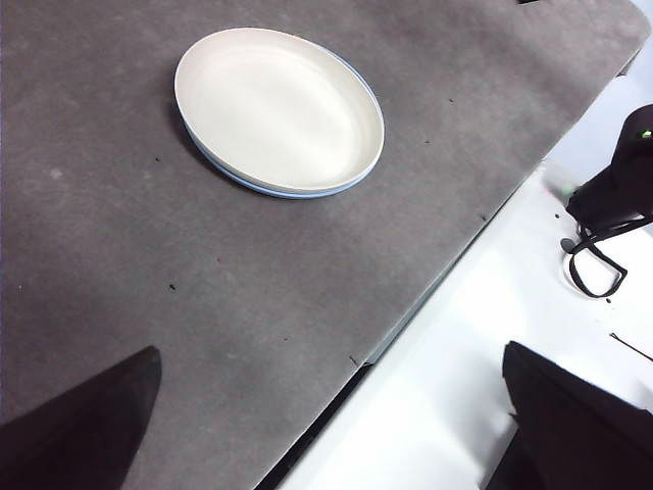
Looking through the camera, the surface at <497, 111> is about 0.577 m away.
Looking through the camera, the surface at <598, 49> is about 0.709 m away.
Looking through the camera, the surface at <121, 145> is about 0.407 m away.
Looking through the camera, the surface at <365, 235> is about 0.442 m away.
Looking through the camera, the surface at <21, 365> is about 0.315 m away.
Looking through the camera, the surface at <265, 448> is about 0.336 m away.
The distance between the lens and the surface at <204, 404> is 0.338 m.
